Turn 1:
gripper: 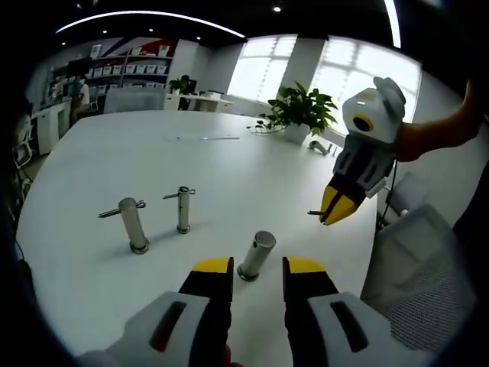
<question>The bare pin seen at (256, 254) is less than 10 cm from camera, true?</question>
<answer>no</answer>
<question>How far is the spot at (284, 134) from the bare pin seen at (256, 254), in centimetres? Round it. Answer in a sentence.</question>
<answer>The distance from the spot at (284, 134) to the bare pin seen at (256, 254) is 88 cm.</answer>
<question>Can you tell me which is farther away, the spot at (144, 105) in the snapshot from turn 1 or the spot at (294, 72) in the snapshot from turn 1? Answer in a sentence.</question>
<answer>For the spot at (144, 105) in the snapshot from turn 1 versus the spot at (294, 72) in the snapshot from turn 1, the deeper object is the spot at (294, 72) in the snapshot from turn 1.</answer>
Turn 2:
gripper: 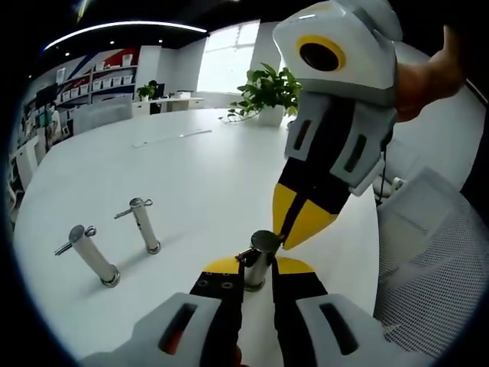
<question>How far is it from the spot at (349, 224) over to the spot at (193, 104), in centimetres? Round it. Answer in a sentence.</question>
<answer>The estimated distance from the spot at (193, 104) to the spot at (349, 224) is 337 cm.</answer>
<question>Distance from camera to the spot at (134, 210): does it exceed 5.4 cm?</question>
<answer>yes</answer>
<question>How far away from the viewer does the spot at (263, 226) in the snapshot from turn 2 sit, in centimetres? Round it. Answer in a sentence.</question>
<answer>The image puts the spot at (263, 226) in the snapshot from turn 2 at a depth of 20 cm.</answer>
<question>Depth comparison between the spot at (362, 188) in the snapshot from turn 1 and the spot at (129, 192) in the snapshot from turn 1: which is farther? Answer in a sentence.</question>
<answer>Checking the spot at (362, 188) in the snapshot from turn 1 against the spot at (129, 192) in the snapshot from turn 1, the farther from the camera turns out to be the spot at (129, 192) in the snapshot from turn 1.</answer>
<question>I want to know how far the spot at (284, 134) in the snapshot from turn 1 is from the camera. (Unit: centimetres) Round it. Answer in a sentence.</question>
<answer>The spot at (284, 134) in the snapshot from turn 1 appears at a camera distance of 92 cm.</answer>
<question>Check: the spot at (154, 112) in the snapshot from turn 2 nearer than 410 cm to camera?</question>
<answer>yes</answer>
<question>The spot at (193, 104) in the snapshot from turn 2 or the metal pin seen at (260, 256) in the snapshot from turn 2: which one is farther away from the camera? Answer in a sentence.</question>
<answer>Checking the spot at (193, 104) in the snapshot from turn 2 against the metal pin seen at (260, 256) in the snapshot from turn 2, the farther from the camera turns out to be the spot at (193, 104) in the snapshot from turn 2.</answer>
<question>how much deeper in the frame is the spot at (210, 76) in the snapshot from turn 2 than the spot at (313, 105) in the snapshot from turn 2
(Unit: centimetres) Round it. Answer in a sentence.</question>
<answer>The camera's distance to the spot at (210, 76) in the snapshot from turn 2 is greater than its distance to the spot at (313, 105) in the snapshot from turn 2 by 301 cm.</answer>
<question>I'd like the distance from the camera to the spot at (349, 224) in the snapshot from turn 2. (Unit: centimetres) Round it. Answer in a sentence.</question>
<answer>Seen from the camera, the spot at (349, 224) in the snapshot from turn 2 lies at a depth of 23 cm.</answer>
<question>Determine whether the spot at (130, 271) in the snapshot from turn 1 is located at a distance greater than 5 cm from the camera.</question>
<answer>yes</answer>
